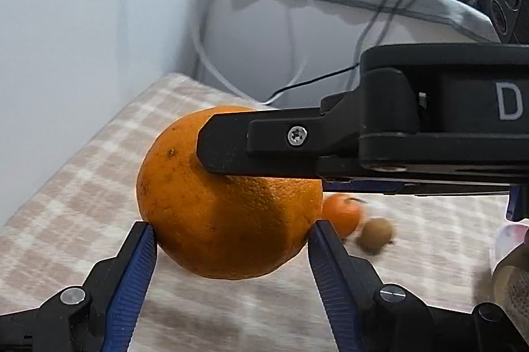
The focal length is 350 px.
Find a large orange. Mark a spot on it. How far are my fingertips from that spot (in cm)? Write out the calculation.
Where the fingertips would meet: at (231, 228), depth ≈ 13.1 cm
Large orange: at (225, 227), depth ≈ 10.9 cm
Forward = object depth - fingertip depth = 10.9 - 13.1 = -2.2 cm
Right of the fingertips ≈ -0.2 cm
Down from the fingertips ≈ -0.6 cm
Straight-line distance = √(forward² + right² + down²) = √((-2.2)² + (-0.2)² + (-0.6)²) = 2.3 cm
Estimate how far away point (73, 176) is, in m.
0.257
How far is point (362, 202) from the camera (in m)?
0.300
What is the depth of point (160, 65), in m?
0.420
